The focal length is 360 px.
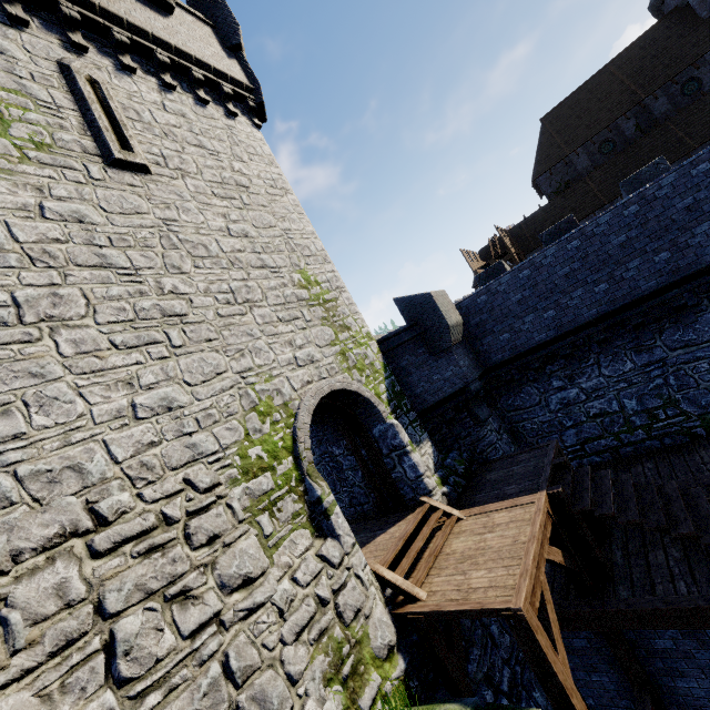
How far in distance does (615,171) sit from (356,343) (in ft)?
107

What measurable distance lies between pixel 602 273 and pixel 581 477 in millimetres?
5911

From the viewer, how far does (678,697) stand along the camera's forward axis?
6758 mm

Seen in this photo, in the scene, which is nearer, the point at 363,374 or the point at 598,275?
the point at 363,374

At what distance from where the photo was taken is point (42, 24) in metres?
7.26

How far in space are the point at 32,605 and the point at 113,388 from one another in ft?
8.53

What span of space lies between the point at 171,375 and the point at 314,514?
353 centimetres

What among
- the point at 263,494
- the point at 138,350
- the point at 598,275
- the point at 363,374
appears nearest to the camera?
the point at 138,350

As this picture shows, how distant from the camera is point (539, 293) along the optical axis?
36.9 feet

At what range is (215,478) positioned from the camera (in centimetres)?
551

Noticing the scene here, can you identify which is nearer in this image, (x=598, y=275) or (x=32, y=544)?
(x=32, y=544)

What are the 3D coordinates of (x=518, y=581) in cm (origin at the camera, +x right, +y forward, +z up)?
(252, 546, -349)

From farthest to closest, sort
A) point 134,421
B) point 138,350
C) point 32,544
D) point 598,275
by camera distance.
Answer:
point 598,275 > point 138,350 > point 134,421 > point 32,544

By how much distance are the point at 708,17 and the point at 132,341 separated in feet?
150

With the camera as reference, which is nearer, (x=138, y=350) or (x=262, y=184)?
(x=138, y=350)

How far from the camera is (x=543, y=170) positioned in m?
33.7

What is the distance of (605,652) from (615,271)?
9.26m

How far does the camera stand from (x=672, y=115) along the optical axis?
28.5 meters

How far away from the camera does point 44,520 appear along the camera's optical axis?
12.8ft

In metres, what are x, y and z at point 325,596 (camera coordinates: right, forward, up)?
(-0.46, 5.53, -3.76)

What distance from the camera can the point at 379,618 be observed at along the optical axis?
599cm

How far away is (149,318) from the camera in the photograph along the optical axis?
6008mm

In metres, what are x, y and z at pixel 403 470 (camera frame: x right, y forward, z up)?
(1.26, 9.23, -3.02)
